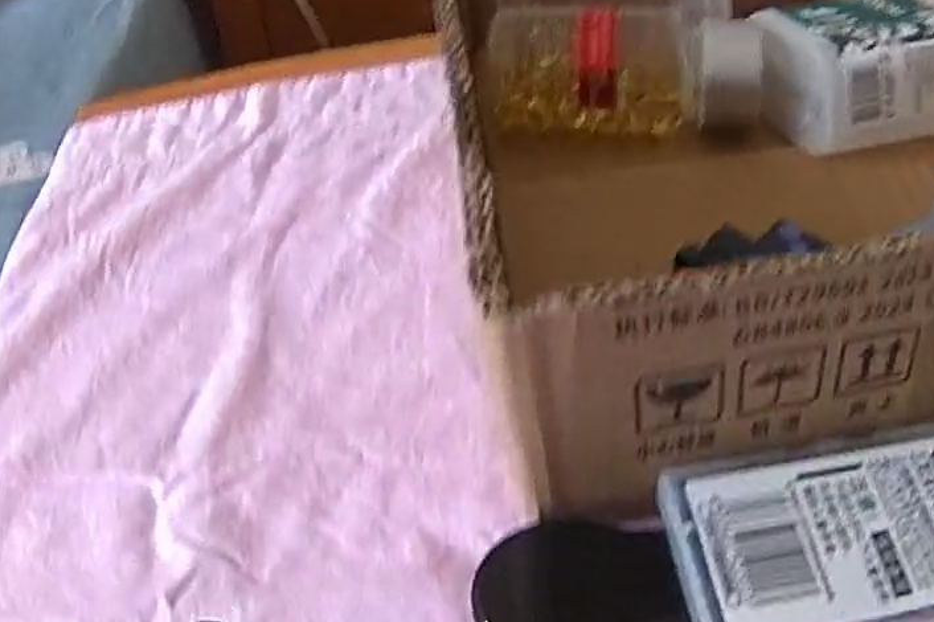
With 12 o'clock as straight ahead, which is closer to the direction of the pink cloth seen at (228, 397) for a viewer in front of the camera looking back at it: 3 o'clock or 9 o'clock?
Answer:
3 o'clock
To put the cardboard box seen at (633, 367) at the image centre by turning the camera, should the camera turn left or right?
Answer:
Right
